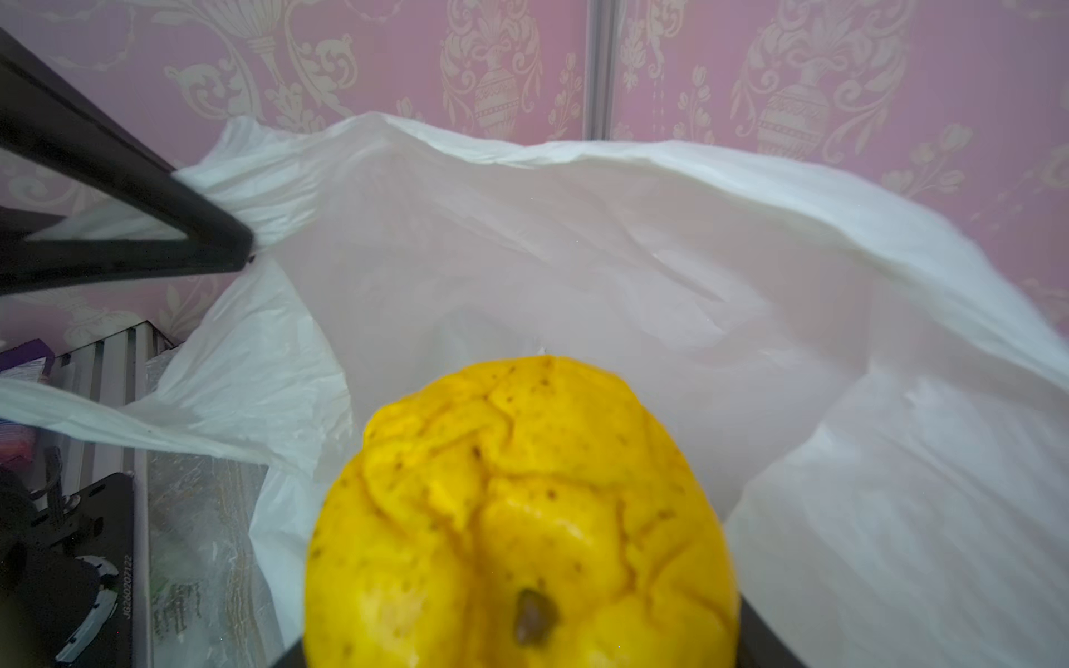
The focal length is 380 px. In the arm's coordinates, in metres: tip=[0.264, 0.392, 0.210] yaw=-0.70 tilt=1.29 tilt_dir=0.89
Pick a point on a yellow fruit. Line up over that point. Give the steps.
Yellow fruit: at (469, 527)
Where the gripper would land: (533, 539)
Offset right in the image ≈ -0.008 m
Offset up in the image ≈ -0.012 m, after correcting for the viewing angle (in raw pixels, the point is above the landing spot)
Image right, in the arm's axes = (cos(yaw), sin(yaw)) = (cos(-0.70), sin(-0.70)) = (0.765, -0.644)
Image up, in the arm's axes = (-sin(yaw), cos(yaw)) = (0.644, 0.765)
Move = offset right × image right + offset up × image up = -0.008 × (0.765, -0.644) + (-0.012) × (0.644, 0.765) = (-0.014, -0.004) m
Goal = tip + move = (0.264, 0.392) + (-0.014, -0.004) = (0.250, 0.388) m
Length of the move = √((-0.014)² + (-0.004)²) = 0.015 m
Lined up before moving (within 0.02 m)? 0.015 < 0.02, so yes
